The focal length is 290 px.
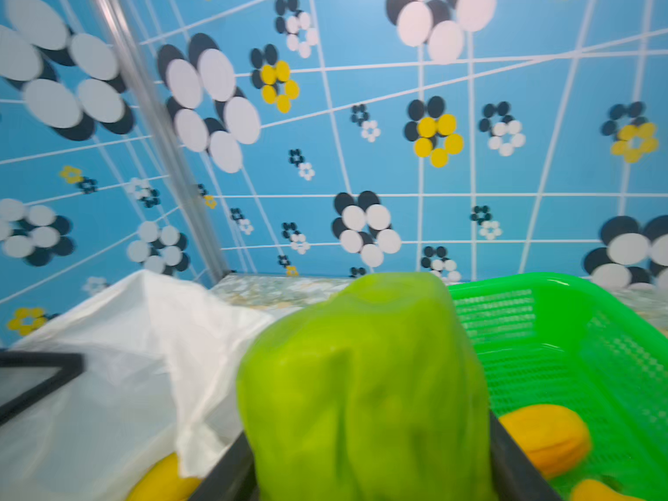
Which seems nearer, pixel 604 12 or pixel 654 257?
pixel 604 12

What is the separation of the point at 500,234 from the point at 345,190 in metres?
0.321

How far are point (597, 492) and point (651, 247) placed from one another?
0.426 m

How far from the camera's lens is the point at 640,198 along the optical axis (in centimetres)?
40.5

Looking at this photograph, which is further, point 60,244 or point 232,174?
point 232,174

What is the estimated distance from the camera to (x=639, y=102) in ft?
1.186

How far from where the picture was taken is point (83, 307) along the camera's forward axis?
256 millimetres

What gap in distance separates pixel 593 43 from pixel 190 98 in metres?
0.758

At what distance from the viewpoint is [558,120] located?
16.28 inches

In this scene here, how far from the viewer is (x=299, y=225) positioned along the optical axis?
724 millimetres

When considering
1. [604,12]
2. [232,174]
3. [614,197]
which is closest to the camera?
[604,12]

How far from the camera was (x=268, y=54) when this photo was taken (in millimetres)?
574

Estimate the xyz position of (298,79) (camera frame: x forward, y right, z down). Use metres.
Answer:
(0.570, -0.064, -0.311)

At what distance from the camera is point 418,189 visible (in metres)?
0.560

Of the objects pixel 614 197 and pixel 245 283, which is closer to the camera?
pixel 614 197

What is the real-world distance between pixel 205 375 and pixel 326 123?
0.485 metres

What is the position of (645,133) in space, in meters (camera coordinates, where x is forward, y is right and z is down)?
(0.371, 0.454, -0.161)

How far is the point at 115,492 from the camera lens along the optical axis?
1.021 ft

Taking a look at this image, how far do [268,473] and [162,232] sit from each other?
817 millimetres

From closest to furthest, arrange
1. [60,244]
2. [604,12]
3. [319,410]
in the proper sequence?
[319,410], [604,12], [60,244]

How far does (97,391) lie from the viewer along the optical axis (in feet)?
0.916

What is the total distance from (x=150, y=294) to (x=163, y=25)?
638 millimetres

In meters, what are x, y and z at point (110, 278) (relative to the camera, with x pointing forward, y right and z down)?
(0.681, -0.466, 0.054)
